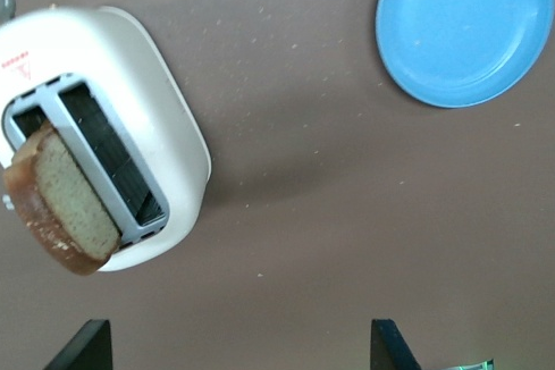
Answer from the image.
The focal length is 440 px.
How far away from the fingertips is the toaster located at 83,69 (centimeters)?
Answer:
25.5 centimeters.
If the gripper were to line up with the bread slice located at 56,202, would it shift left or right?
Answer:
Left.
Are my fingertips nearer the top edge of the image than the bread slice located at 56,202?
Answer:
No.
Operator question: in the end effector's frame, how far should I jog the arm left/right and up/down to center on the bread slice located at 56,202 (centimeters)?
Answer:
14.0 centimeters to the left; 2.2 centimeters up.
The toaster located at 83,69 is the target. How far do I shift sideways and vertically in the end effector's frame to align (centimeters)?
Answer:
13.3 centimeters to the left; 11.8 centimeters up.
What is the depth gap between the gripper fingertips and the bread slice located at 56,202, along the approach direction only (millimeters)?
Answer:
144 millimeters.
